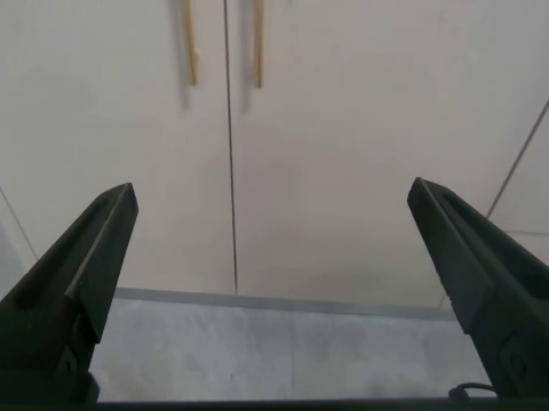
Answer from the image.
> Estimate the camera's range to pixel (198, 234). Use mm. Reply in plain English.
From where the picture was taken, pixel (198, 234) is about 629 millimetres away.
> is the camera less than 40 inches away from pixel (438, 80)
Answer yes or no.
yes
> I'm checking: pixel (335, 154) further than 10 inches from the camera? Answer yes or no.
yes
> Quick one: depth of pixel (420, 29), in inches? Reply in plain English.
The estimated depth of pixel (420, 29) from the camera is 16.6 inches.
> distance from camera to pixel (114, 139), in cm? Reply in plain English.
Pixel (114, 139) lies at roughly 51.6 centimetres from the camera.
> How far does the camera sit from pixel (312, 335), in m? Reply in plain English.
Seen from the camera, pixel (312, 335) lies at a depth of 0.788 metres.
